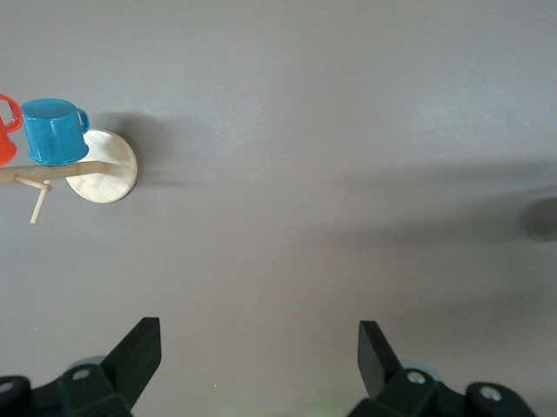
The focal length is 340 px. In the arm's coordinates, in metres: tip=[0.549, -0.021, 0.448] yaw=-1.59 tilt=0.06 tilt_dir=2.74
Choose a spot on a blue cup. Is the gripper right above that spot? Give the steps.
Blue cup: at (55, 125)
Going straight down, the gripper lands at: (281, 210)
Offset right in the picture ~ -0.288 m
Offset up in the picture ~ 0.140 m
Picture right, in the arm's axes = (cos(yaw), sin(yaw)) = (cos(-1.59), sin(-1.59)) = (-0.019, -1.000)
Picture up, in the arm's axes = (-sin(yaw), cos(yaw)) = (1.000, -0.019)
Move = offset right * picture right + offset up * picture up = -0.288 * (-0.019, -1.000) + 0.140 * (1.000, -0.019) = (0.145, 0.285) m
Goal = tip + move = (0.549, -0.021) + (0.145, 0.285) = (0.694, 0.264) m
Length of the move = sqrt(0.145**2 + 0.285**2) = 0.320 m
Lined up (within 0.02 m)? 0.320 >= 0.02, so no
